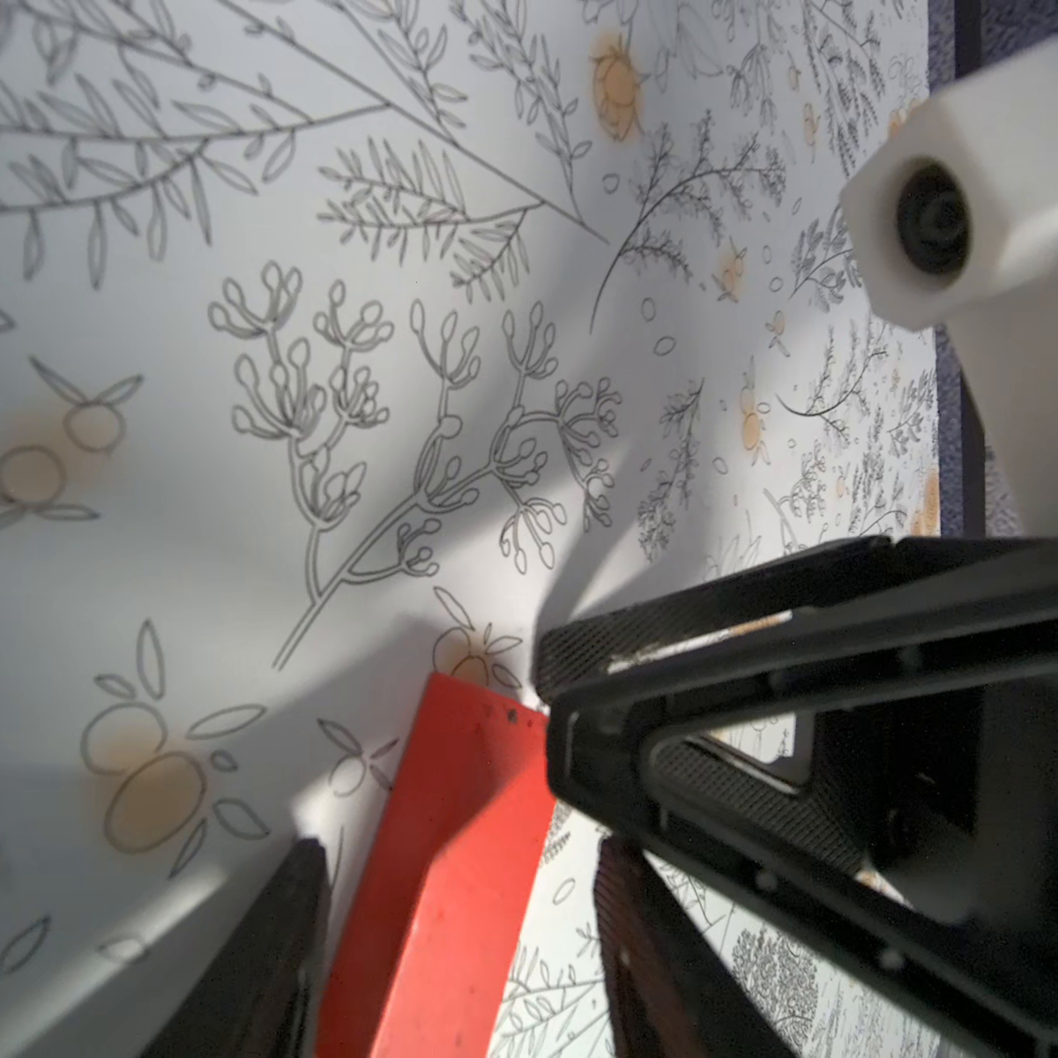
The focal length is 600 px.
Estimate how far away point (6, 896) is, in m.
0.07
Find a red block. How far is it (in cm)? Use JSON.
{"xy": [413, 994], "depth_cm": 9.6}
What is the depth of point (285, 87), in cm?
9.1
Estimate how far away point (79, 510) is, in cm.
7.5
